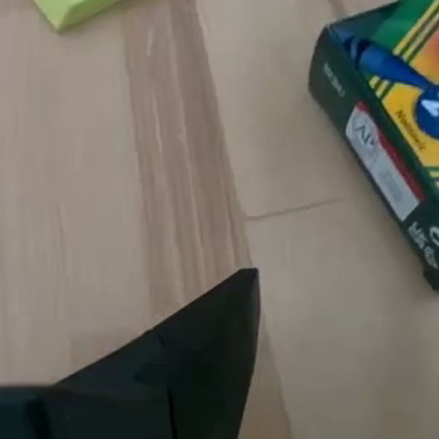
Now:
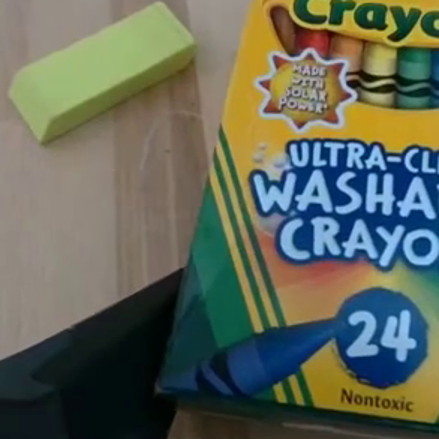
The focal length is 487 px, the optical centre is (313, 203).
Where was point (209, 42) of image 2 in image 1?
out of view
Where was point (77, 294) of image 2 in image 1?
[100, 152]
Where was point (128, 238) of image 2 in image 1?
[140, 109]
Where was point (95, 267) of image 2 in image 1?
[114, 131]
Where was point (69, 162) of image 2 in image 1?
[84, 47]
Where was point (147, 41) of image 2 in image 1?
out of view
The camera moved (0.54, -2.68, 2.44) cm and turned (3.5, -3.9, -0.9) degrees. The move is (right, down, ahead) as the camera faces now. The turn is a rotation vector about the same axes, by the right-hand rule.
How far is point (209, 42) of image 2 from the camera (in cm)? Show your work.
In image 1: out of view, so can't triangulate
Estimated depth ≈ 13.9 cm
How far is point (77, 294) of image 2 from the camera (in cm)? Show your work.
In image 1: (100, 152)
Lens distortion: small
With the camera's turn undone = (100, 152) rotated by (-3.5, 3.9, 0.9) degrees = (140, 180)
Shift in y = 180 - 294 = -114 px
Pixels from centre = 180 - 203 = -23 px
Depth = (focal length × move down - pixels from centre × move ahead) / shift = (487 × (-2.68) - (-23) × 2.44) / (-114) = (-1305.16 - (-56.12)) / (-114) = -1249.04 / (-114) = 11.0 cm
